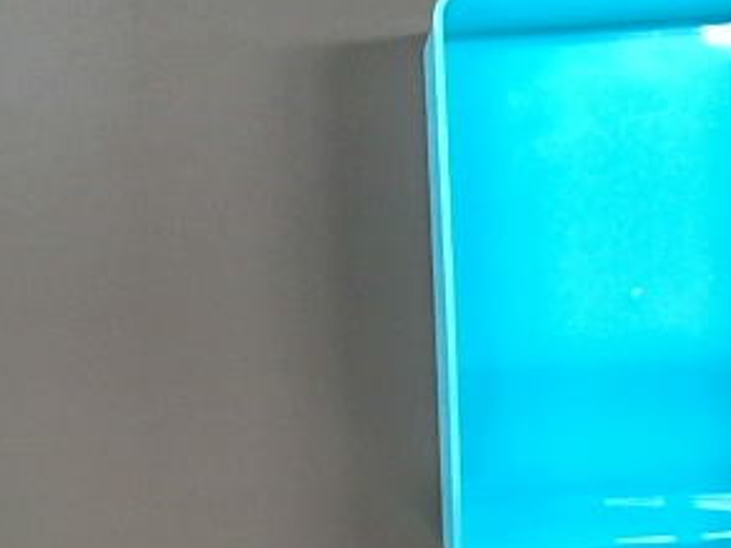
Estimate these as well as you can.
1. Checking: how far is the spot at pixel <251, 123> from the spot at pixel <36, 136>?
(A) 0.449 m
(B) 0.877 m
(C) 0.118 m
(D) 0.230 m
C
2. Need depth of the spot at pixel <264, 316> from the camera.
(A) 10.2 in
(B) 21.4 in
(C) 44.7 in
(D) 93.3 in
B
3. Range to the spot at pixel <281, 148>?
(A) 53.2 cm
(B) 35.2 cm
A
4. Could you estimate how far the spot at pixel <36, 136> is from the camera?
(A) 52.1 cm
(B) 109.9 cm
A
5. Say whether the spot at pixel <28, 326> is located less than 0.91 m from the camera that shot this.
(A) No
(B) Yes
B
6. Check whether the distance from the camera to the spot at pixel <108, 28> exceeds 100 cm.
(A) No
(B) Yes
A
